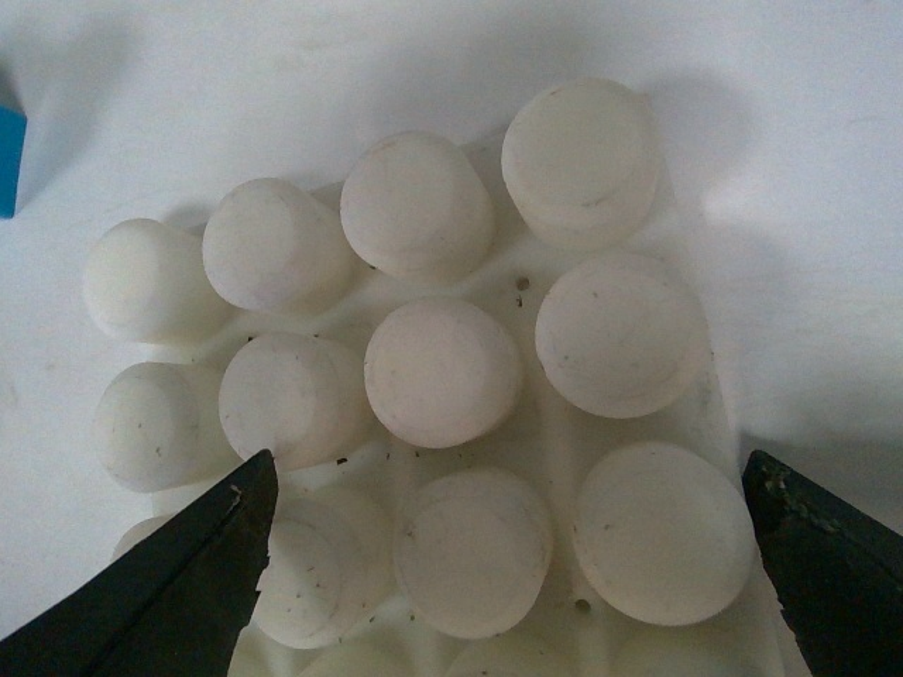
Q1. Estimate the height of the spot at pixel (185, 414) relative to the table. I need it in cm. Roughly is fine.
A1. 3 centimetres

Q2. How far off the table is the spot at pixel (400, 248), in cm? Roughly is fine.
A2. 3 centimetres

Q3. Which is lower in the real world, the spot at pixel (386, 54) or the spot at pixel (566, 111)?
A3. The spot at pixel (386, 54)

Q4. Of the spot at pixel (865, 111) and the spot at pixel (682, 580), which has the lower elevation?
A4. The spot at pixel (865, 111)

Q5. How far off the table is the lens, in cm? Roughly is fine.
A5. 12 centimetres

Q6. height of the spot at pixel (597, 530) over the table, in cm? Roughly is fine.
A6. 3 centimetres

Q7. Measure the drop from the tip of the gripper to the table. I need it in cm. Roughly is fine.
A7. 2 centimetres

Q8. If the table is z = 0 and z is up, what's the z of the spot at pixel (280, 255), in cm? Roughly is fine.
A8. 3 centimetres

